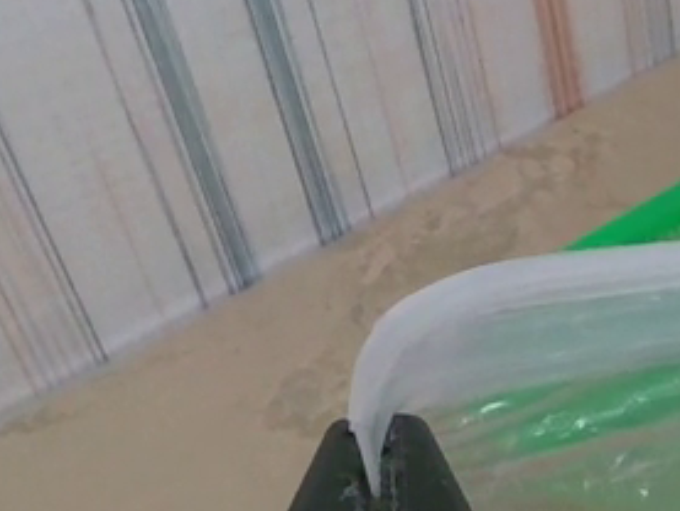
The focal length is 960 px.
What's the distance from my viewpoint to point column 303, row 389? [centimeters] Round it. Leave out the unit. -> 65
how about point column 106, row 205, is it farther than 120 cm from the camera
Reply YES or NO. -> NO.
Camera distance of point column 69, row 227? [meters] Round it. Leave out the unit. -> 0.71
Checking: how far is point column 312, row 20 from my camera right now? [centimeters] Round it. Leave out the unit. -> 74
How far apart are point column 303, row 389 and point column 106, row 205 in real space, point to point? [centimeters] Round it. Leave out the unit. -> 20
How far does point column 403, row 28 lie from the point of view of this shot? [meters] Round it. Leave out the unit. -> 0.78
